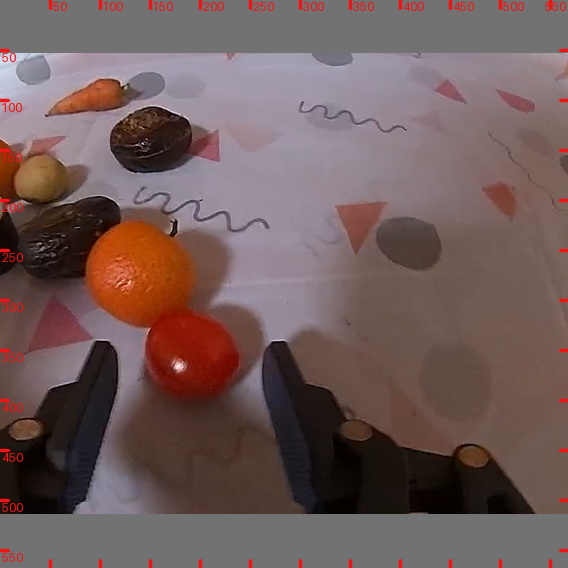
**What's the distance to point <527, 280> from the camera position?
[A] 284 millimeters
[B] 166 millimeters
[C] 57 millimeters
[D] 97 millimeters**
B

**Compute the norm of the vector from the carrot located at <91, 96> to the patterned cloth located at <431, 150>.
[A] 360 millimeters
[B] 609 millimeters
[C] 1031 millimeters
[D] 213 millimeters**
D

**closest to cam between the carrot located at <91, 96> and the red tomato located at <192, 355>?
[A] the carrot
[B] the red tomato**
B

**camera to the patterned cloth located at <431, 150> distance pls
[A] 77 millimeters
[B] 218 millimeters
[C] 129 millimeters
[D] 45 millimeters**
B

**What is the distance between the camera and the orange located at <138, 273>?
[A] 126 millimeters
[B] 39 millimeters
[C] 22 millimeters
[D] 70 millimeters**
A

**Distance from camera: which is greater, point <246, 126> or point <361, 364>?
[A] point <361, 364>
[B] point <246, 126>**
B

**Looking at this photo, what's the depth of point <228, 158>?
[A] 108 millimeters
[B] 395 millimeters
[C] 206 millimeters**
C

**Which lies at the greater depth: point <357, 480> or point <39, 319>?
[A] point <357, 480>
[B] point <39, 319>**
B

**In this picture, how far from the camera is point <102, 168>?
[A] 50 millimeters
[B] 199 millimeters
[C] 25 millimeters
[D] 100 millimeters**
B

